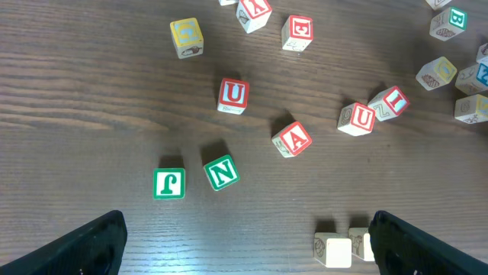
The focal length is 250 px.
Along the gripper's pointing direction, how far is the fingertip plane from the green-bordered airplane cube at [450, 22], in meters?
It's 0.319 meters.
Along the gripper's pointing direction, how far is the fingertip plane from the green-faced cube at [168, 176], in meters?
It's 0.133 meters.
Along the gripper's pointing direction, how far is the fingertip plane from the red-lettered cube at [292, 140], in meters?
It's 0.177 meters.
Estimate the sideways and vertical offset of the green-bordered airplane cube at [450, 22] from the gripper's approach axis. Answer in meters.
The gripper should go 0.293 meters to the right and 0.066 meters up.
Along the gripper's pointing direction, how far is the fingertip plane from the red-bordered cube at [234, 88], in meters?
It's 0.197 meters.
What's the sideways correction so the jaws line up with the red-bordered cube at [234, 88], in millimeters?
Something like 12 millimeters to the left.
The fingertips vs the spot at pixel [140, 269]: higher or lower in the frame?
The fingertips are higher in the frame.
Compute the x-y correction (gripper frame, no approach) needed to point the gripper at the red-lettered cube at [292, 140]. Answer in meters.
The in-plane displacement from the gripper axis to the red-lettered cube at [292, 140] amounts to 0.052 meters to the right and 0.052 meters down.
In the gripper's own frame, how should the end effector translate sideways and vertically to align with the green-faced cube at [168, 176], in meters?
To center the green-faced cube at [168, 176] on the tool axis, the gripper moves 0.076 meters to the left and 0.070 meters down.
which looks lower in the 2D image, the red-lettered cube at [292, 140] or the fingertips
In the 2D image, the fingertips appear lower than the red-lettered cube at [292, 140].
